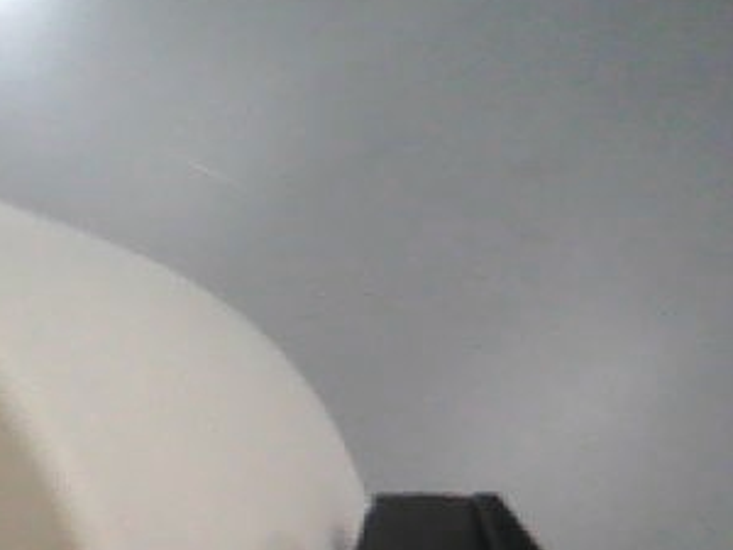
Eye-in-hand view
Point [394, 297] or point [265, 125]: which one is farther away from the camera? Point [265, 125].
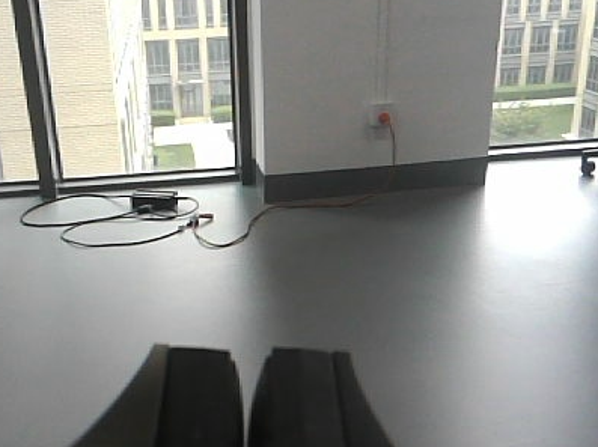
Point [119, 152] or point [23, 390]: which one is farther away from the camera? Point [119, 152].
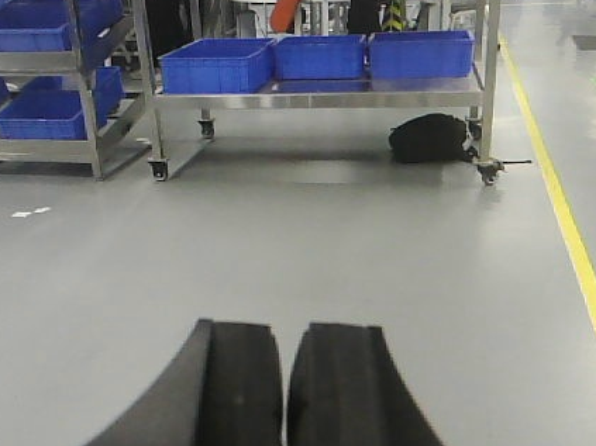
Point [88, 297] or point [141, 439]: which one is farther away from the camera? Point [88, 297].
